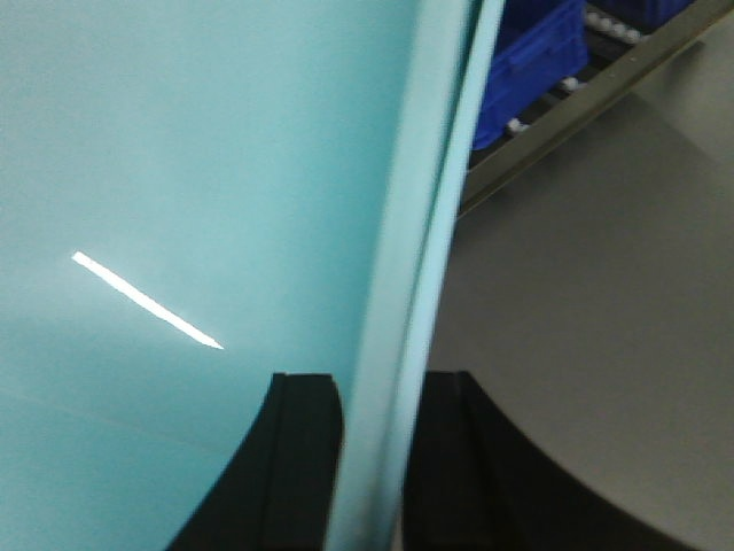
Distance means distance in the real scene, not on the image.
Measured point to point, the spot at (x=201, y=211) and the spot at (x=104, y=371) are 65 millimeters apart.
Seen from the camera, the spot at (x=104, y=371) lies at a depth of 197 millimeters.
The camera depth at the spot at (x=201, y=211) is 191 millimeters.
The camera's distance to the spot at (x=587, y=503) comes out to 68 millimeters.
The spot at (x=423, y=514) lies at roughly 75 millimeters from the camera.
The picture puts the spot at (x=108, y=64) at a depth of 188 millimeters.
